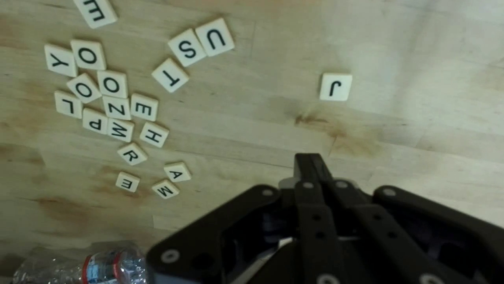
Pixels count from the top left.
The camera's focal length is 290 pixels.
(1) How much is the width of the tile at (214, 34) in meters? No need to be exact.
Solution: 0.02 m
